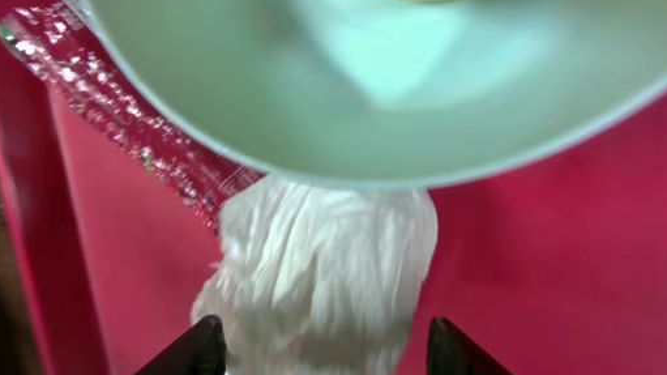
Q1. Of the two, point (x=68, y=362) and point (x=556, y=337), which one is farther back? Answer in a sentence.
A1. Point (x=68, y=362), it's more distant.

Q2. Roughly how far is point (x=68, y=362) from point (x=174, y=25) in the actual scene? Use inches. Tell me briefly.
A2. 5.4 inches or so.

Q3. How far is point (x=174, y=25) from where the picture was taken? Use inches. Answer in a sentence.
A3. I'd say 3.4 inches.

